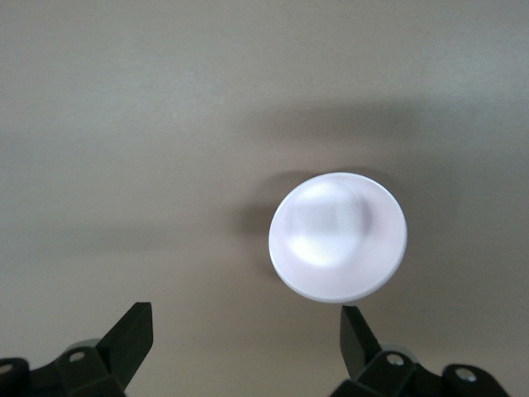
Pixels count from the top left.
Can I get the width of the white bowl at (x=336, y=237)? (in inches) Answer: 4.7
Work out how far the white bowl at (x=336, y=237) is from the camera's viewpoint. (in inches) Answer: 12.6
